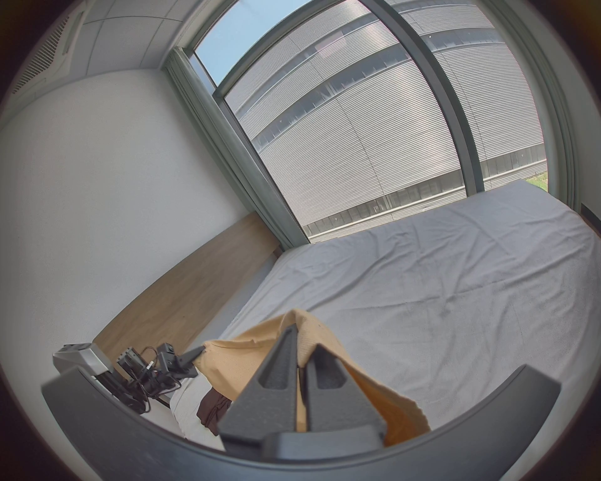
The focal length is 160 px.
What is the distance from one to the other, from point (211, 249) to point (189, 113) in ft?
4.416

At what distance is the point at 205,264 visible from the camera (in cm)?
96.1

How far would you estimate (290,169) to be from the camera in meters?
1.250

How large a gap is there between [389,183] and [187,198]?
145.8cm

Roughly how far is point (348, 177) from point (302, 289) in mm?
830

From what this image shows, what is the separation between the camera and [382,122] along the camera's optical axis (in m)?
0.827

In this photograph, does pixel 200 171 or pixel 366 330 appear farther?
pixel 200 171

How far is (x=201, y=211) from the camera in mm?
1100

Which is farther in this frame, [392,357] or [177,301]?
[177,301]

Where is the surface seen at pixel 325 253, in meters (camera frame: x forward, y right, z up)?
(1.101, 0.170, -0.088)

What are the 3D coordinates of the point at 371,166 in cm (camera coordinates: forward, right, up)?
(99.8, 49.0, 50.8)

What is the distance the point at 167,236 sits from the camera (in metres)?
0.867

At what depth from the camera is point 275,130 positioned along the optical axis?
3.695ft

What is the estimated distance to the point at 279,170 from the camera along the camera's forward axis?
50.90 inches

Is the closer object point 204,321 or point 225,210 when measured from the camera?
point 204,321

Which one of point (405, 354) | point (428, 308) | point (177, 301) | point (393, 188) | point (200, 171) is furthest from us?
point (200, 171)

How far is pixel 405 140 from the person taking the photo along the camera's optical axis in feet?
2.708

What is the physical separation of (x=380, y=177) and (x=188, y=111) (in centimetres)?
179.5

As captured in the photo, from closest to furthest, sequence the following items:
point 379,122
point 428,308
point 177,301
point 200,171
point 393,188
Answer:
point 428,308
point 177,301
point 379,122
point 393,188
point 200,171

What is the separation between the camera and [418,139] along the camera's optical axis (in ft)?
2.579

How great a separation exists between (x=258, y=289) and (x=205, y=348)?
91.2cm

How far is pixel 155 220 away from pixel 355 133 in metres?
1.433

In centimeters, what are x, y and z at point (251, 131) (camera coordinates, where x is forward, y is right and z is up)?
(120.9, -42.6, 95.1)
